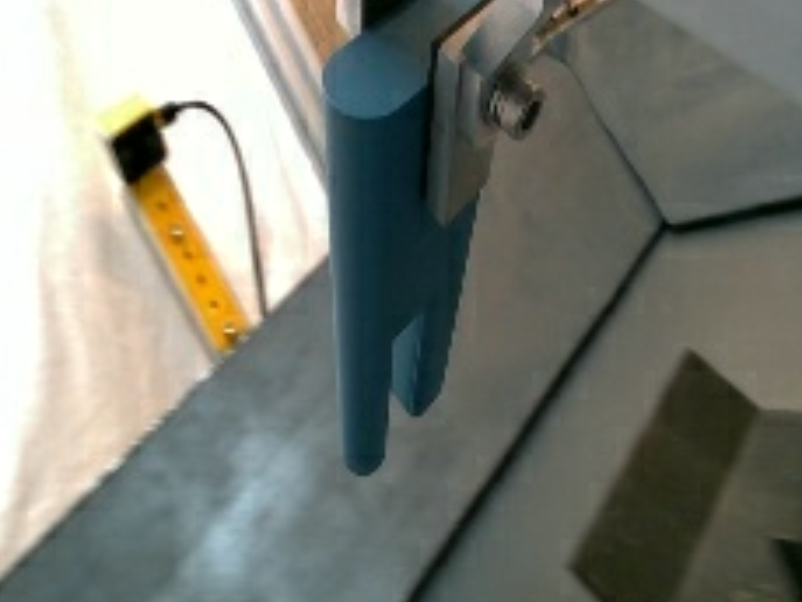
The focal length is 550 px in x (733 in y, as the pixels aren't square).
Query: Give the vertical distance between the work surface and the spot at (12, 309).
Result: 26.4 cm
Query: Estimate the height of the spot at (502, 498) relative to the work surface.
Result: 0.0 cm
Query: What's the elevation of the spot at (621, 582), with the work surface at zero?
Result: 2.2 cm
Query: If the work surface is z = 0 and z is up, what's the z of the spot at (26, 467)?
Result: 17.9 cm
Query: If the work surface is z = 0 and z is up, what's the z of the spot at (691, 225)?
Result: 0.0 cm
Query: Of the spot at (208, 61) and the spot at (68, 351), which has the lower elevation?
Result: The spot at (68, 351)
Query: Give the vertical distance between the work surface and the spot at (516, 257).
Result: 6.1 cm
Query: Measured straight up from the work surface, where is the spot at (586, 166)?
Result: 6.1 cm
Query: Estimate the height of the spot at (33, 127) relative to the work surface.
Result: 35.4 cm
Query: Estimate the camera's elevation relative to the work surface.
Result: 21.1 cm
